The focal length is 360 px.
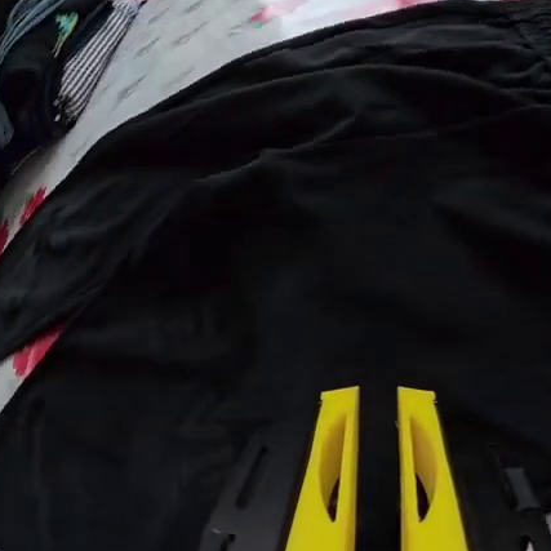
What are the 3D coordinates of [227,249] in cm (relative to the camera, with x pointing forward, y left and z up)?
(32.7, 4.2, 2.3)

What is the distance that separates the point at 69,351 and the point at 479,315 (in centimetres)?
40.5

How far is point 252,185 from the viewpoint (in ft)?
1.079

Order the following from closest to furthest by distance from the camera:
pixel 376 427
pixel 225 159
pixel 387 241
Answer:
pixel 376 427 → pixel 387 241 → pixel 225 159

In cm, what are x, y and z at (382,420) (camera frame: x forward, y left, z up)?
(21.6, -6.9, -9.3)

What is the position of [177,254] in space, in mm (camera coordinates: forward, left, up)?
(343, 90, 22)

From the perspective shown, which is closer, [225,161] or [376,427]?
[376,427]

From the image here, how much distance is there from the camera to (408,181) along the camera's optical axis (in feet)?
0.945

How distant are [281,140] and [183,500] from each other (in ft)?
1.108

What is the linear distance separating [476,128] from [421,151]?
0.165ft

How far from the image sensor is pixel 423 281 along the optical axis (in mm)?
252

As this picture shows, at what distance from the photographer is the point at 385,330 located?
0.817ft

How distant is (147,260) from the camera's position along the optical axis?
0.359 meters

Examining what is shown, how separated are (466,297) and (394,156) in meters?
0.140

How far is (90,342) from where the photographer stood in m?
0.362

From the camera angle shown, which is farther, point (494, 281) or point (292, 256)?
point (292, 256)

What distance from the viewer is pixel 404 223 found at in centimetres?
27.6

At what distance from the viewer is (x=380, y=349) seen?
0.803ft

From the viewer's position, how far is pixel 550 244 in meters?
0.210

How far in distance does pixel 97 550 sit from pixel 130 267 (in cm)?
29.7

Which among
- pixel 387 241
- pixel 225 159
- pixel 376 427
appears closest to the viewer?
pixel 376 427

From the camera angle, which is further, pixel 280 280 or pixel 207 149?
pixel 207 149

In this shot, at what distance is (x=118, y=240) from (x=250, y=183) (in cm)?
16.4
